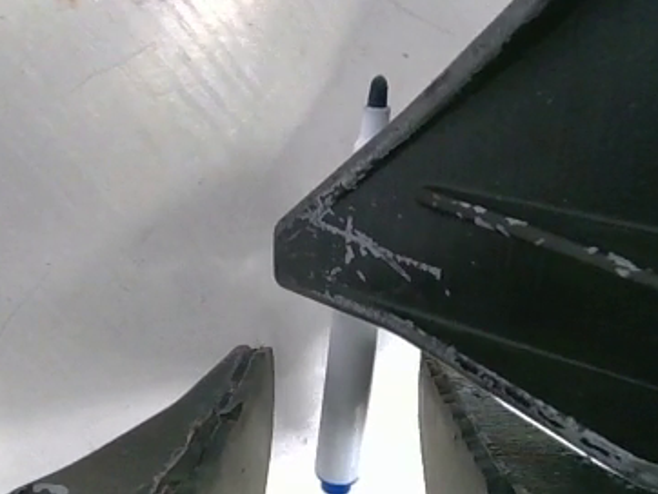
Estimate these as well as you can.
From the viewpoint of this photo, the spot at 40,306 is 13.7 centimetres away.
The distance from the spot at 209,33 to the spot at 337,304 is 5.5 centimetres.
The depth of the spot at 620,62 is 8.3 centimetres.
